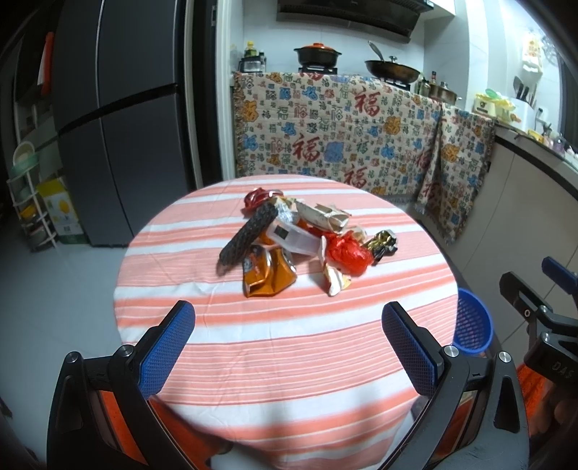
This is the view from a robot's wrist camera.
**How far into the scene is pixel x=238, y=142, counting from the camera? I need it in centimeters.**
approx. 82.7cm

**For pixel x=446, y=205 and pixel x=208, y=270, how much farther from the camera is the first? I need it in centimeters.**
approx. 50.5cm

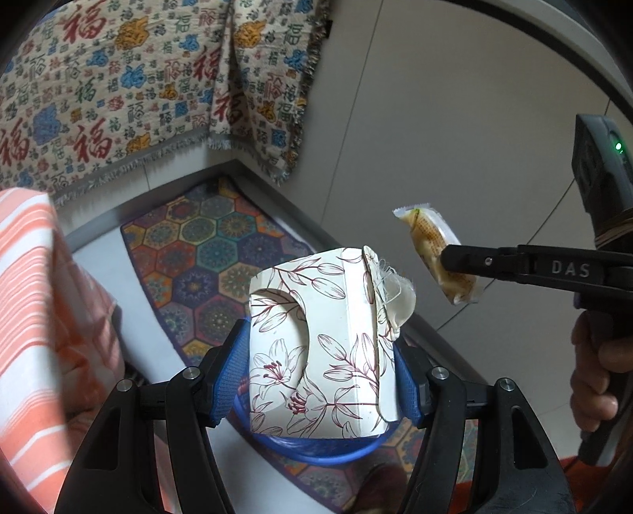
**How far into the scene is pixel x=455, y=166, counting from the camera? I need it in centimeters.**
approx. 33.0cm

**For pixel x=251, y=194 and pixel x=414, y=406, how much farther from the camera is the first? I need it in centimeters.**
approx. 78.5cm

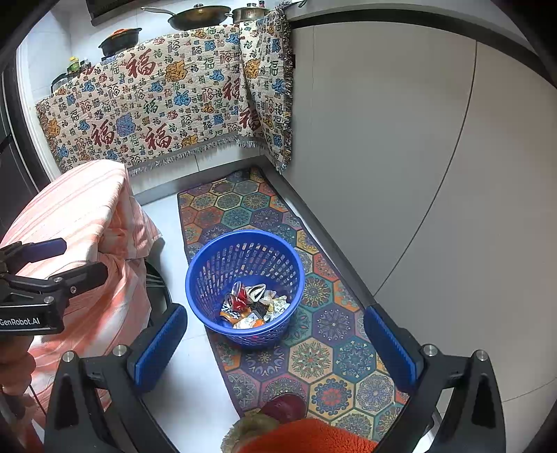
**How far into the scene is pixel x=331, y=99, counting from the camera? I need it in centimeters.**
approx. 41.5cm

